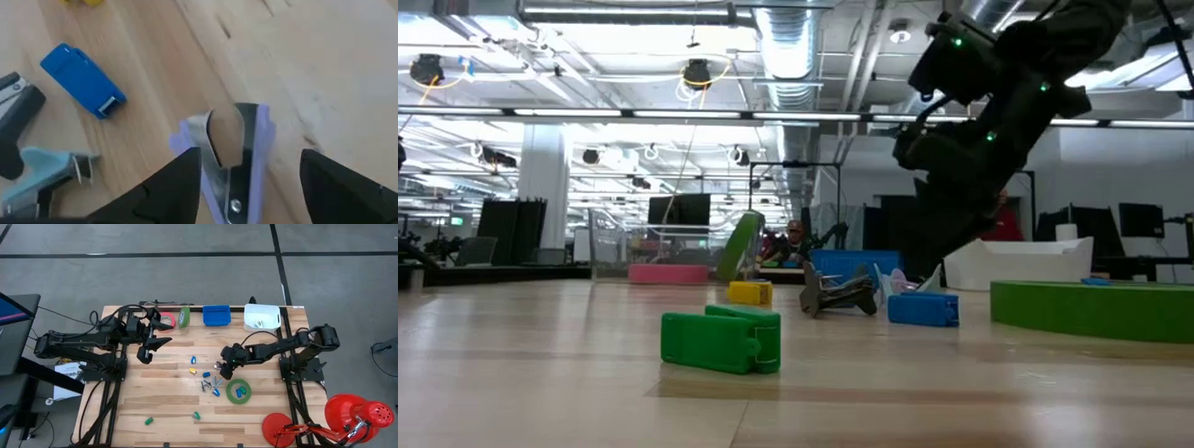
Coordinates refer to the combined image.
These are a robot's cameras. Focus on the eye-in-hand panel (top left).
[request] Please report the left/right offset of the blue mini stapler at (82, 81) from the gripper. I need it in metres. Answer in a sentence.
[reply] The left/right gap between the gripper fingers and the blue mini stapler at (82, 81) measures 0.081 metres to the left.
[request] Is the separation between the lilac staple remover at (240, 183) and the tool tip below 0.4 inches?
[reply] no
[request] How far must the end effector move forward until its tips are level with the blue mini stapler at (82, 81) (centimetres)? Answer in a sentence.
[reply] Looking down the gripper's axis, the fingertips are behind the blue mini stapler at (82, 81) by 4.3 centimetres.
